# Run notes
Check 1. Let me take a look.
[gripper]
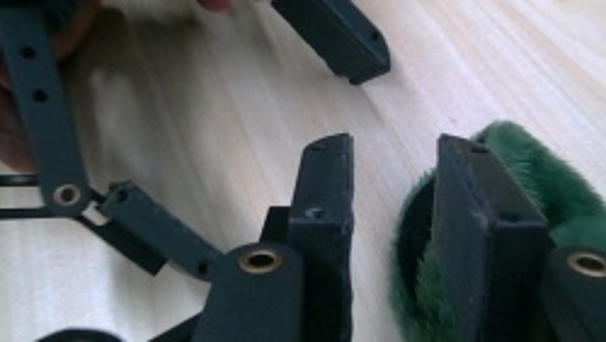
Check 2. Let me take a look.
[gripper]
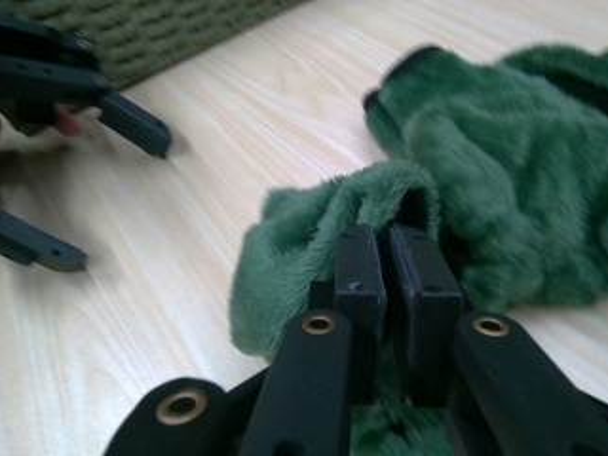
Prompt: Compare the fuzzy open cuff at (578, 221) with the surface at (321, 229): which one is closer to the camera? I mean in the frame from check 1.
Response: The surface at (321, 229)

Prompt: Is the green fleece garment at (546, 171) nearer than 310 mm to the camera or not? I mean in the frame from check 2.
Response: Yes

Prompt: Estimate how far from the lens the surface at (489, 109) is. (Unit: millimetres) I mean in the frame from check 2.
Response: 169 mm

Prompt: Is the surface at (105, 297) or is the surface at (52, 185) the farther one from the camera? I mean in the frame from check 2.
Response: The surface at (52, 185)

